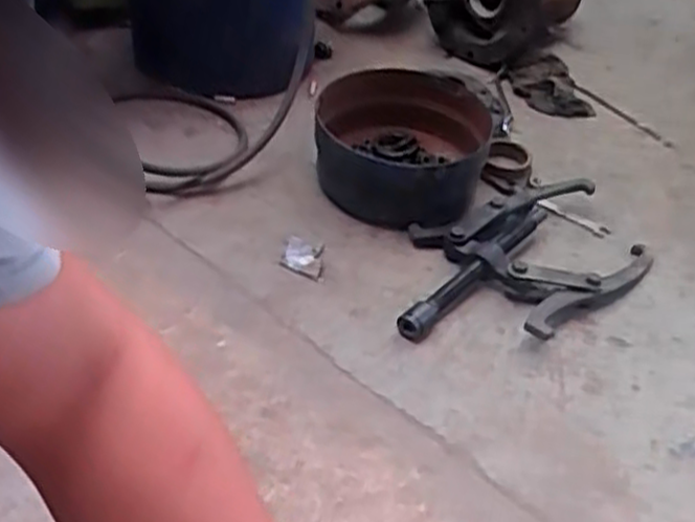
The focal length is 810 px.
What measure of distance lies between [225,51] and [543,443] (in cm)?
86.7

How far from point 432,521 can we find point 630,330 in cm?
40.0

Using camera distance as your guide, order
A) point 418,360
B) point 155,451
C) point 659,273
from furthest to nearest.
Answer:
point 659,273 → point 418,360 → point 155,451

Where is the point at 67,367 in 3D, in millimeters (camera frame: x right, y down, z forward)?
(-136, 52, 405)

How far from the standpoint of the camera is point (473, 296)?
42.00 inches

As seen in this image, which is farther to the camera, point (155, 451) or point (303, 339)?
point (303, 339)

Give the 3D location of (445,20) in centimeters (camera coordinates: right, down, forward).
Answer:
(21.1, -51.7, 174.2)

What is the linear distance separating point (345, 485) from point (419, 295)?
30.2 centimetres

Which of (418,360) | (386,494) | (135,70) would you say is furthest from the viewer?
(135,70)

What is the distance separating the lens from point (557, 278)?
1.05 m

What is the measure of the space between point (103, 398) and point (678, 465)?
2.333 feet

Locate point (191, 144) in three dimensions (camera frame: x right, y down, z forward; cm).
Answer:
(-24.7, -18.5, 130.9)

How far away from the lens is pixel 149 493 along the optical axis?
418mm

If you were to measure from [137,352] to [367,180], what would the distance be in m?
0.81

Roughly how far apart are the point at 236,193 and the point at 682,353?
2.169 feet

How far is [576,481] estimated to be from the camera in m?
0.86

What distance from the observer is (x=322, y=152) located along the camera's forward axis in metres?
1.21

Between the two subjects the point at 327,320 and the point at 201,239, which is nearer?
the point at 327,320

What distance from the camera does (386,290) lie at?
1.08 meters

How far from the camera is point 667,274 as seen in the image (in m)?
1.12

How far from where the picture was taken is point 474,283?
107.5cm

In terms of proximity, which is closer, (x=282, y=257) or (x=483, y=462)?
(x=483, y=462)

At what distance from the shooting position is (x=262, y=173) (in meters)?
1.24
